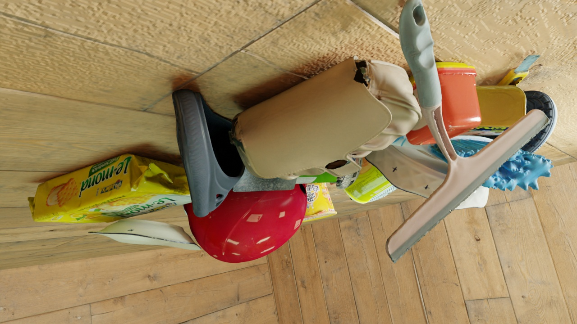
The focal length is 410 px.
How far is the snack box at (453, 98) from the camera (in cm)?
50.0
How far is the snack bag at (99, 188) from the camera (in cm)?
65.1
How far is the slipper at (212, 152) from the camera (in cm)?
50.1
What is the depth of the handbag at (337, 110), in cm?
46.8
